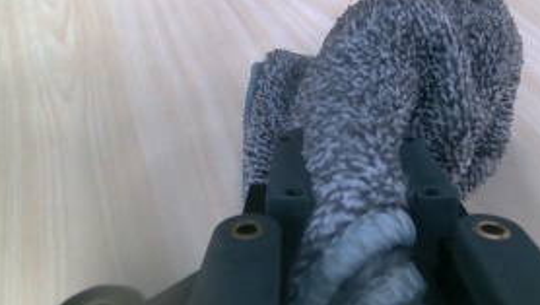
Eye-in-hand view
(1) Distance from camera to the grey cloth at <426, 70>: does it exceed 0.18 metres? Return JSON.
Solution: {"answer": false}
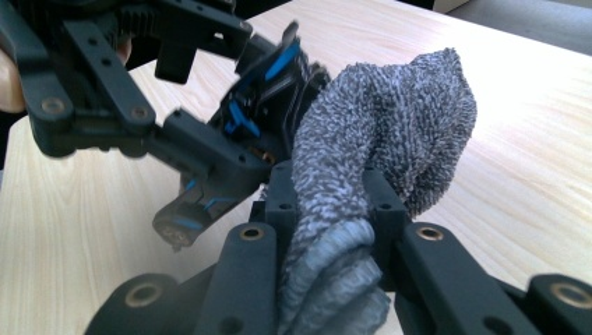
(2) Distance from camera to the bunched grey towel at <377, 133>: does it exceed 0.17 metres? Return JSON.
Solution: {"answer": false}
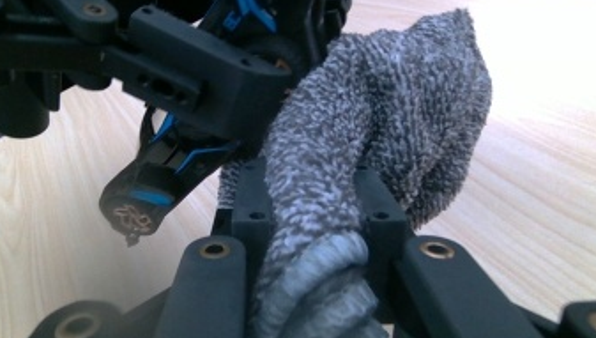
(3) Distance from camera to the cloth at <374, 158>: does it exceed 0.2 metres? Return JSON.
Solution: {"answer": false}
